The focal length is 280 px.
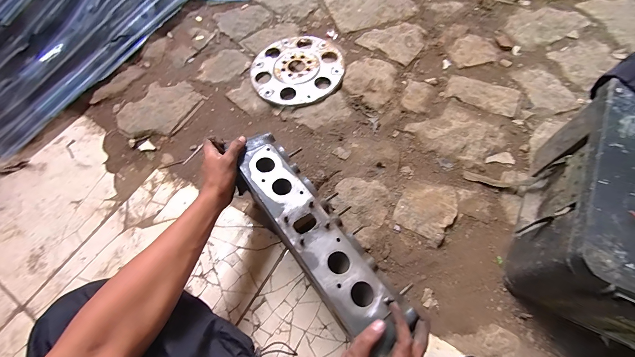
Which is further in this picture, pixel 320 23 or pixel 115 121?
pixel 320 23

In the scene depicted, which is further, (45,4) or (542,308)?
(45,4)

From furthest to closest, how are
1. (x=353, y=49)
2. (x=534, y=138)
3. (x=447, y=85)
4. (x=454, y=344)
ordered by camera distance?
1. (x=353, y=49)
2. (x=447, y=85)
3. (x=534, y=138)
4. (x=454, y=344)

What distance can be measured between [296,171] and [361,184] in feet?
0.591

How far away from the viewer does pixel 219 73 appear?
84.2 centimetres

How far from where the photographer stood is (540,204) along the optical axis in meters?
0.571

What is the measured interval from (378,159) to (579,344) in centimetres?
50.1

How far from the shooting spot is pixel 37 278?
0.616 m

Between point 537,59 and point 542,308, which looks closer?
point 542,308

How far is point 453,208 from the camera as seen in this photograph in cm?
60.9

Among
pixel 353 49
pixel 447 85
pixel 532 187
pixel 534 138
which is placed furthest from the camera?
pixel 353 49

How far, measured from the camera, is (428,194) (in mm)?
631

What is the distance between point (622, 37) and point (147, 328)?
1.277 m

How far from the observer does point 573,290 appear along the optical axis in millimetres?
405

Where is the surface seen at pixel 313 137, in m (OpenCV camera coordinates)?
(-0.012, -0.104, 0.724)

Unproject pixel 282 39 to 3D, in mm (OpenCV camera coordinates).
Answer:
(-109, -427, 870)

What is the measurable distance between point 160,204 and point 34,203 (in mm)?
322

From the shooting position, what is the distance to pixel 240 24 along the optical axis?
903 millimetres

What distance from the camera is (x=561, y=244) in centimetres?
41.0

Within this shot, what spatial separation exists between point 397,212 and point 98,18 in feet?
3.475

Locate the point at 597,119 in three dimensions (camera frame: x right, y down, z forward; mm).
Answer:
(450, -95, 456)

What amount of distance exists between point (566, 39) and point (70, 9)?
1487mm

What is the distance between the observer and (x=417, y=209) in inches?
23.79
